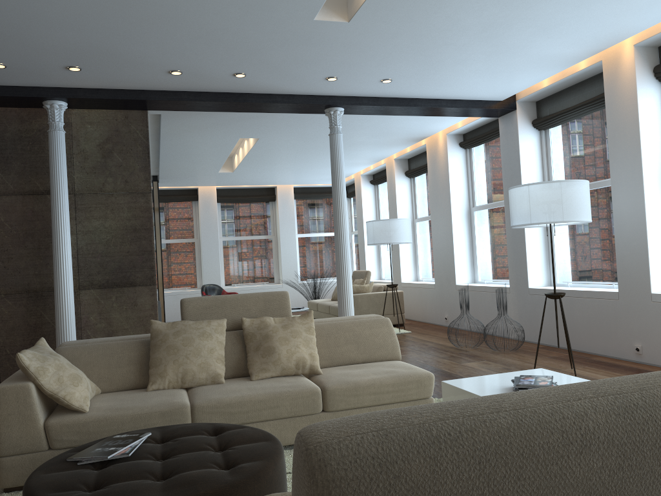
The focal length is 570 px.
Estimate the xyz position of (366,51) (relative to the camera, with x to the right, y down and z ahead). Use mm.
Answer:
(320, -1755, 5112)

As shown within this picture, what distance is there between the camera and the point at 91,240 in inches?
237

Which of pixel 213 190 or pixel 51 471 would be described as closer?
pixel 51 471

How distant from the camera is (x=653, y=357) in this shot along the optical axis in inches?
209

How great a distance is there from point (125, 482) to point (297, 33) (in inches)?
143

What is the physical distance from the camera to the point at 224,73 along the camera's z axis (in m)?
5.49

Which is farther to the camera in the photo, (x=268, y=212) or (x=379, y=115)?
(x=268, y=212)

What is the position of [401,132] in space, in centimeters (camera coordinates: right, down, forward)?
(105, -172, 852)

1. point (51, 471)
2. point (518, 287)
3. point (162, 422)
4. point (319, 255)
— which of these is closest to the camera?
point (51, 471)

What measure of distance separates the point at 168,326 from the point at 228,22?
91.1 inches

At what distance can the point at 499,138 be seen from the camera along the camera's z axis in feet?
24.6

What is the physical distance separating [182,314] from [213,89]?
9.41 ft

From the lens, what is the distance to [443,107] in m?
6.82

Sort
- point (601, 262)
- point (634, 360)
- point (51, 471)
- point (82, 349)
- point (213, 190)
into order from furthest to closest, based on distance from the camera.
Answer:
1. point (213, 190)
2. point (601, 262)
3. point (634, 360)
4. point (82, 349)
5. point (51, 471)

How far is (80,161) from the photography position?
6024 mm

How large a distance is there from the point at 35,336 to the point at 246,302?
117 inches

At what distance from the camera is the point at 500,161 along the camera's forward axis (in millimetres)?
8131

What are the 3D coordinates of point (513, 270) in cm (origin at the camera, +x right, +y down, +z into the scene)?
(235, 29, 734)

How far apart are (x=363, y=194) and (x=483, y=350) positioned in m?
6.39

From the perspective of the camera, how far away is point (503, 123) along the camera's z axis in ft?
24.3

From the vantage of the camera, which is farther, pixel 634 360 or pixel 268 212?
pixel 268 212

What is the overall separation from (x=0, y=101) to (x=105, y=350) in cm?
329

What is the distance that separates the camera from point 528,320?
7.09 m
